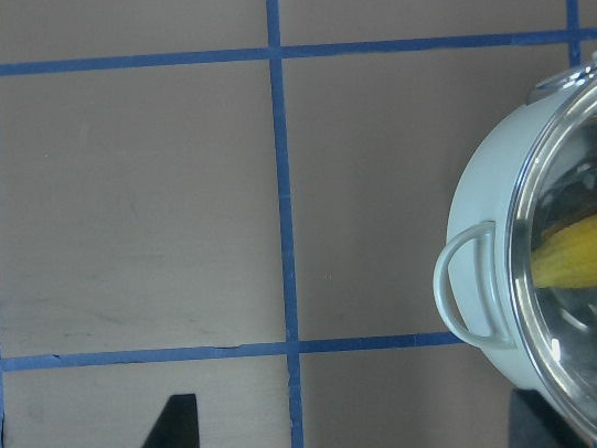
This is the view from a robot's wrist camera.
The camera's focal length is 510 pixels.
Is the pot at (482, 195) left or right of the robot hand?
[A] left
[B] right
[B] right
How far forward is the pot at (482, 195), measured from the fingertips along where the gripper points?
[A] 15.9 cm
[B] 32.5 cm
[A] 15.9 cm
